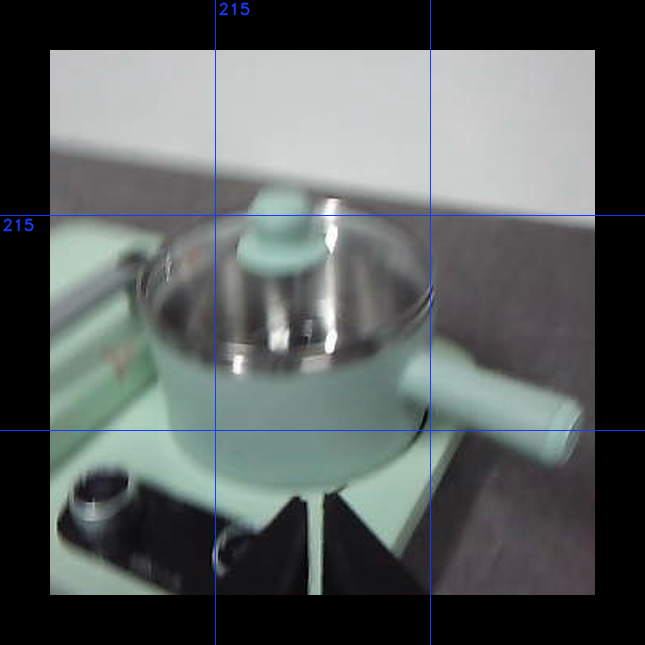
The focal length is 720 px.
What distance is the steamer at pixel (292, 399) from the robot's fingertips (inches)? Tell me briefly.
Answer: Approximately 8.4 inches.
